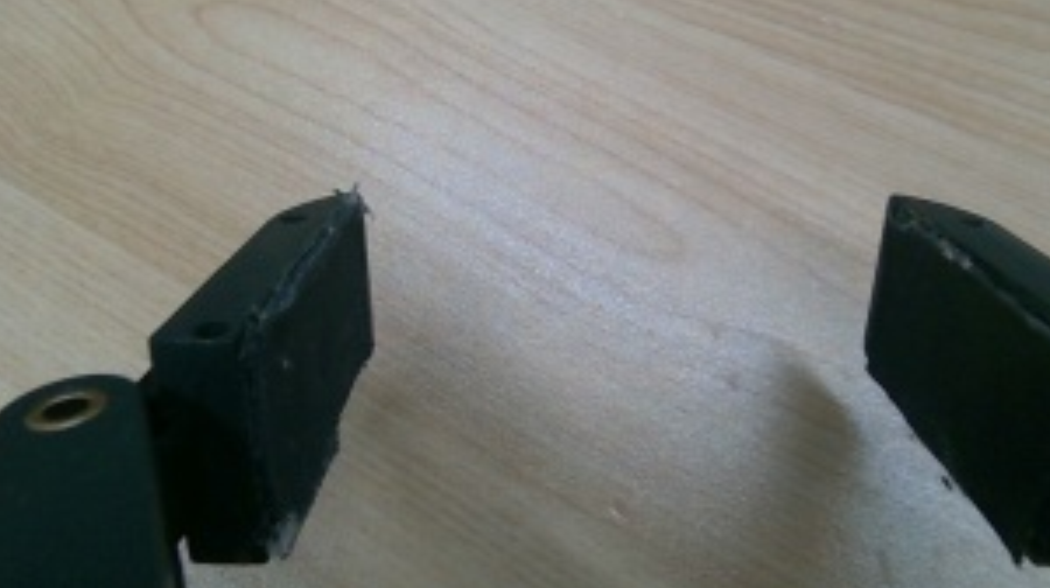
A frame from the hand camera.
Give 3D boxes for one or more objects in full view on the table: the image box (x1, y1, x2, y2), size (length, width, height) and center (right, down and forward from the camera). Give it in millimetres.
1. black plastic object: [144, 192, 374, 564], [46, 14, 36], [-29, 7, 95] mm

